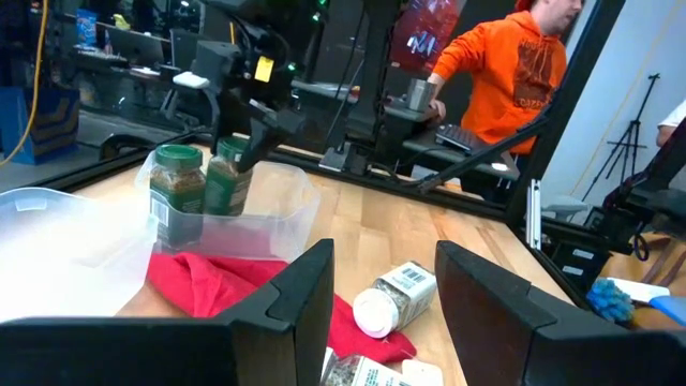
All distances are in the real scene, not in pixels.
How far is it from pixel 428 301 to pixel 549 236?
537mm

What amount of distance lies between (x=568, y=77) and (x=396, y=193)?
403 mm

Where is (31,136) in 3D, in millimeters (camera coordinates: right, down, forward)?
(-2174, -416, 2374)

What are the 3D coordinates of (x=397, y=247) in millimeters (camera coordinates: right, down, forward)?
(79, 77, 535)

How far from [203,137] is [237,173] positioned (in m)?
0.428

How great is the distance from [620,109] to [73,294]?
12.588 feet

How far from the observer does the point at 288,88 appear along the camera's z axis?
1.256 feet

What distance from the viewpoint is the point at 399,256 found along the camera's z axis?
507 millimetres

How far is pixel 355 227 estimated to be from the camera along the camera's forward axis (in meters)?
0.568

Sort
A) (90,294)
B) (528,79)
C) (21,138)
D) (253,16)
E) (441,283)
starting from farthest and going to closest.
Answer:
1. (21,138)
2. (528,79)
3. (253,16)
4. (90,294)
5. (441,283)

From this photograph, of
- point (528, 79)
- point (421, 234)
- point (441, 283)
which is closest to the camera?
point (441, 283)

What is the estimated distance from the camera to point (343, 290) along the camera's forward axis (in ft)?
1.313

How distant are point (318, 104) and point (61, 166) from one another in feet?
7.981

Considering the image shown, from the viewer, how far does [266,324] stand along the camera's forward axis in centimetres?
5.8

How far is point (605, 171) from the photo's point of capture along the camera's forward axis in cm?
315.2

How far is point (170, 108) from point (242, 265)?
9.566ft

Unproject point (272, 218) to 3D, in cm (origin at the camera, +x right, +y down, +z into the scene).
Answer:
(-8.3, 2.4, 39.5)

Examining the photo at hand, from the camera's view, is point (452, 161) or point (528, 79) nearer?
point (452, 161)

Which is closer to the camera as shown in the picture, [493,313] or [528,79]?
[493,313]

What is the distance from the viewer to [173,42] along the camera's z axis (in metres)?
2.732

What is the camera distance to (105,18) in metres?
2.803

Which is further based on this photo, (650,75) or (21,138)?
(650,75)

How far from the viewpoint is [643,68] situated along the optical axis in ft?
9.270
